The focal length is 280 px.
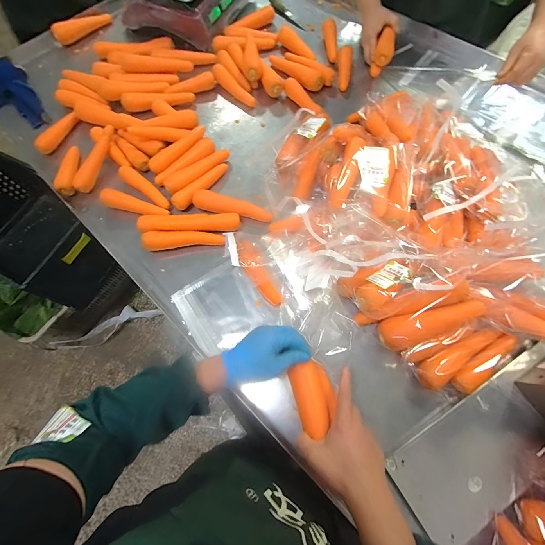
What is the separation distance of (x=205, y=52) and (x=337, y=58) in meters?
0.394

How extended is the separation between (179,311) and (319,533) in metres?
0.411

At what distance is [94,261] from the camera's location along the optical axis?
1056 millimetres

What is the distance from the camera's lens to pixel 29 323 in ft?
3.849

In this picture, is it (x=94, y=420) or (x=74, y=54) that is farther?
(x=74, y=54)

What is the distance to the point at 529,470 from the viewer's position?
0.427 metres

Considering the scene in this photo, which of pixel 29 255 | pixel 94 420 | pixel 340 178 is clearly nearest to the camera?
pixel 94 420

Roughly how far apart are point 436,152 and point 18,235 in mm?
1684

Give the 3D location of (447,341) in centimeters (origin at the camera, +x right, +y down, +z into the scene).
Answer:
(30.7, 12.1, 49.0)

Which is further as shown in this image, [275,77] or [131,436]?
[275,77]

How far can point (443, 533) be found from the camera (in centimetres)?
41.0

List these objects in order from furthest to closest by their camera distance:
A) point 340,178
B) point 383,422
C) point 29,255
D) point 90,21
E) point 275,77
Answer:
point 29,255
point 90,21
point 275,77
point 340,178
point 383,422

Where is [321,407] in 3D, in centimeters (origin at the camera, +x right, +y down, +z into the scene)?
(7.4, 20.2, 41.8)

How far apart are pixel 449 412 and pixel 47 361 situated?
5.508 ft

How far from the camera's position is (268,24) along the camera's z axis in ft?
3.061

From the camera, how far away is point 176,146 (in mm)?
678

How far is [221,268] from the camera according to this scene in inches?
23.62

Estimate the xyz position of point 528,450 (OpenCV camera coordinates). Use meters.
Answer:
(0.400, 0.278, 0.436)

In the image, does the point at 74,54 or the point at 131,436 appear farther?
the point at 74,54

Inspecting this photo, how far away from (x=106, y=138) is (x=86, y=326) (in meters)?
1.016

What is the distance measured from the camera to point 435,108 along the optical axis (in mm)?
674

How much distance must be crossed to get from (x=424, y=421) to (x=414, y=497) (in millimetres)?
111

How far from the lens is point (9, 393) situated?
1351mm
